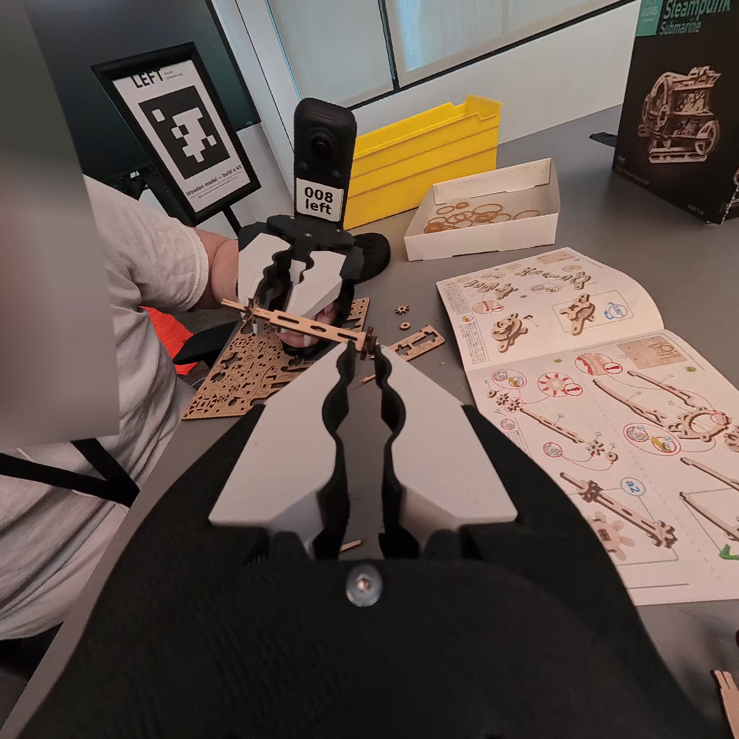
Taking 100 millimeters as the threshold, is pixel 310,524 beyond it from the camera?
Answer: No.
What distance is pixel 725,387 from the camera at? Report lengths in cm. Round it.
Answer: 18 centimeters.
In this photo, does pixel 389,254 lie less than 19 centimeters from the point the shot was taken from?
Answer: No.
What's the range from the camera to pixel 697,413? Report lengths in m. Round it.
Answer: 0.18 meters.
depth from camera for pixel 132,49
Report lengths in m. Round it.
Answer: 1.05 meters.
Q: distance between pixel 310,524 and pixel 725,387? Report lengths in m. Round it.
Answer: 0.25 meters.
